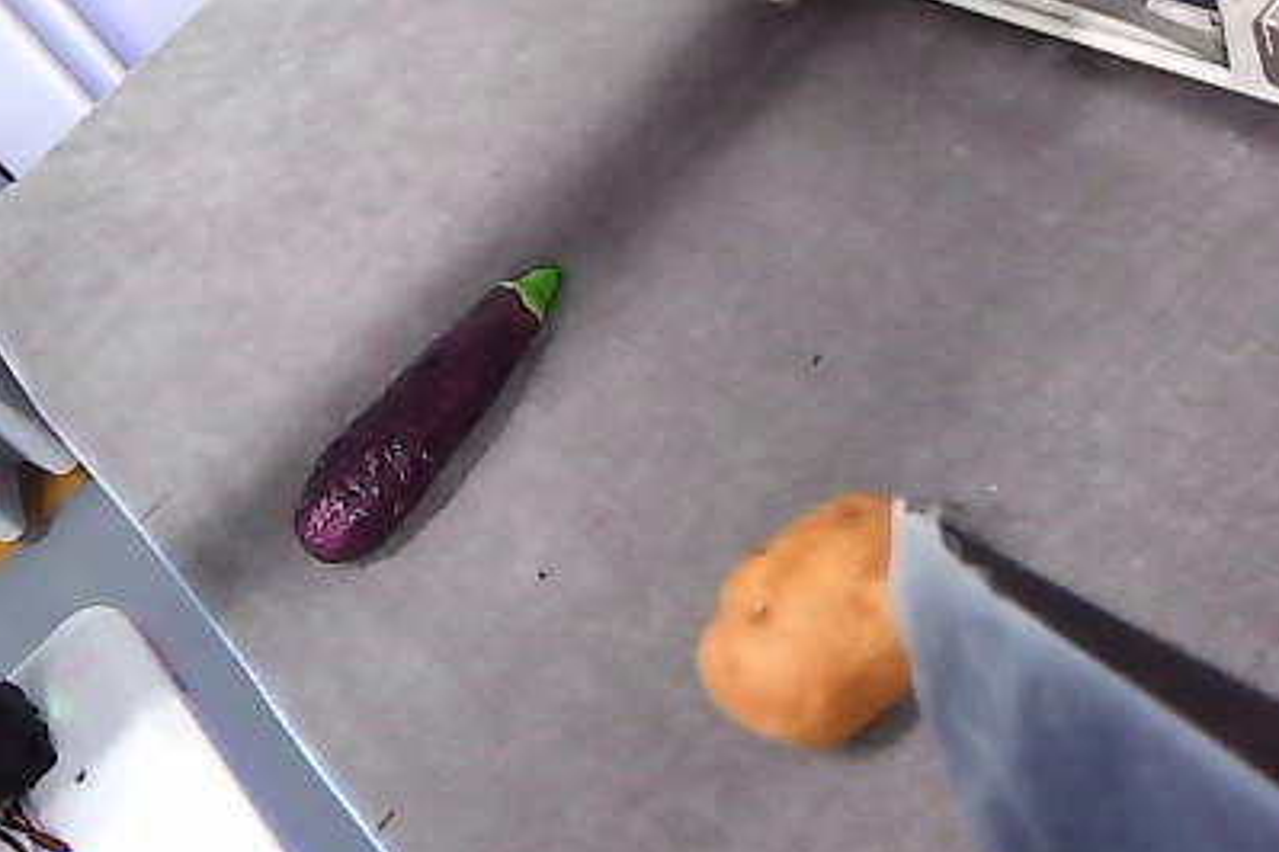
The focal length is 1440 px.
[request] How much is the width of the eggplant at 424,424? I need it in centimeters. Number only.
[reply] 4.0
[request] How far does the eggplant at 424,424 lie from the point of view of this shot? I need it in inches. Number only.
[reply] 24.5
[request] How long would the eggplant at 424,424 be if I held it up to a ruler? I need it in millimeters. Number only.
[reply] 172
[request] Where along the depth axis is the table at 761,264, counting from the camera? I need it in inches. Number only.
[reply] 24.6
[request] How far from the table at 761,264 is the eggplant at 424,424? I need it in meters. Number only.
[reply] 0.161
